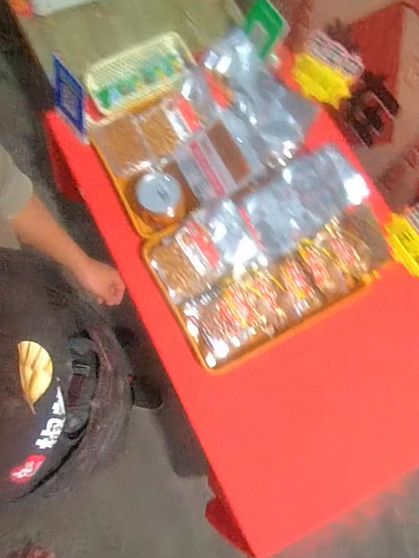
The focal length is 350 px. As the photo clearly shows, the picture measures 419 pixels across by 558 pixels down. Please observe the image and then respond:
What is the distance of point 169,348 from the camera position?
1159 millimetres

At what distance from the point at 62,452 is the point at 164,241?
50.3 cm

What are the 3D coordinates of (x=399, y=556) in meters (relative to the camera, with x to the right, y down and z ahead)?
(0.817, 1.197, 1.472)

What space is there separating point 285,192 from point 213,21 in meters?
0.691

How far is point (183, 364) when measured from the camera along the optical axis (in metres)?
1.155

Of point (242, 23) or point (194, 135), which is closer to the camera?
point (194, 135)

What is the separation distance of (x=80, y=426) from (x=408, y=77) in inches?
40.99

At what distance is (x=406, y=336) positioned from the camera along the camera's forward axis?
948 millimetres

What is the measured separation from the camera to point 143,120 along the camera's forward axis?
965mm

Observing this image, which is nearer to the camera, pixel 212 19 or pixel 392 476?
pixel 392 476

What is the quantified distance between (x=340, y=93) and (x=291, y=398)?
2.667 feet

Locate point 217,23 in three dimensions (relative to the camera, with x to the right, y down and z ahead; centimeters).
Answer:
(2.6, -79.2, 112.8)

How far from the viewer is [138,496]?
5.713 feet

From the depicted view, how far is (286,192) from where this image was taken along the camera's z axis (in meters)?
0.830

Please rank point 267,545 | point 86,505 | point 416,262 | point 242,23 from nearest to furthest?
point 416,262, point 267,545, point 242,23, point 86,505

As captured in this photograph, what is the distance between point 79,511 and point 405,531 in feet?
4.930

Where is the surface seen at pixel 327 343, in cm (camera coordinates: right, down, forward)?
(35.5, 19.4, 105.5)

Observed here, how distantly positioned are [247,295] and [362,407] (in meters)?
0.482

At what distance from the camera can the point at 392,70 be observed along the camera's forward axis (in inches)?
34.50

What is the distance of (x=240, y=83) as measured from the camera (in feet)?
2.935

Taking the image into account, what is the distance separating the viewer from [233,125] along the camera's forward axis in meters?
0.890

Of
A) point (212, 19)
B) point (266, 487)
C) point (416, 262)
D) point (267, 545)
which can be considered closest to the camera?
point (416, 262)

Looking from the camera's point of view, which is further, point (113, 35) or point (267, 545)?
point (113, 35)
